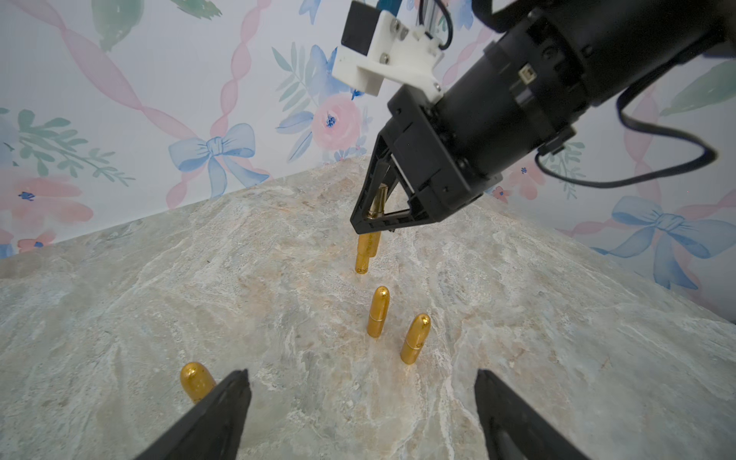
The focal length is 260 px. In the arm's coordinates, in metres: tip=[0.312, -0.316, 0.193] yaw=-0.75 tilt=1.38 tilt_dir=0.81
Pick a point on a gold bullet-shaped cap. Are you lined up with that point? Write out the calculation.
Gold bullet-shaped cap: at (195, 381)
Spot straight below the gripper: below the image
Offset right in the image ≈ -0.118 m
Offset up in the image ≈ 0.045 m
Image right, in the arm's axes = (cos(yaw), sin(yaw)) = (cos(-0.75), sin(-0.75)) = (0.732, -0.682)
Image up, in the arm's axes = (-sin(yaw), cos(yaw)) = (0.682, 0.732)
Move = offset right × image right + offset up × image up = -0.118 × (0.732, -0.682) + 0.045 × (0.682, 0.732) = (-0.056, 0.113) m
Goal = tip + move = (0.312, -0.316) + (-0.056, 0.113) = (0.256, -0.203) m
Length of the move = √((-0.056)² + 0.113²) = 0.126 m
Lined up (within 0.02 m)? 0.126 ≥ 0.02, so no
